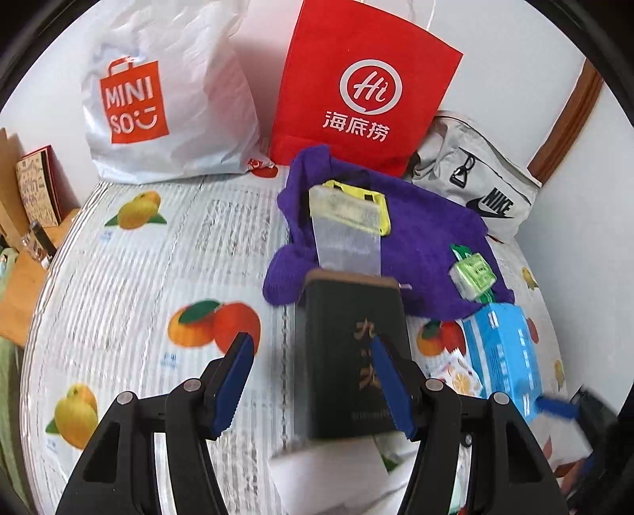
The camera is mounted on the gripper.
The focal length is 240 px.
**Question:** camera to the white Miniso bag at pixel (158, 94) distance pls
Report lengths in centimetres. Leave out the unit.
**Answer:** 14.7

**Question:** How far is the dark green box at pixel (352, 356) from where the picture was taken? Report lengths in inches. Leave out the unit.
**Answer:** 5.8

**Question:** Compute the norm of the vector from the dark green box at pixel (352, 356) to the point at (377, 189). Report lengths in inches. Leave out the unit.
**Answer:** 11.0

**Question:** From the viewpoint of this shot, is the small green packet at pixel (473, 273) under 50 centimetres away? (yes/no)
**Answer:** yes

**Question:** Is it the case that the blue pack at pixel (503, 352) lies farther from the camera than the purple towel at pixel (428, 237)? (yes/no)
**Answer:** no

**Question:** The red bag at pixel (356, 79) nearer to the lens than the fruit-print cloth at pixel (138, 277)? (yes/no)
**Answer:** no

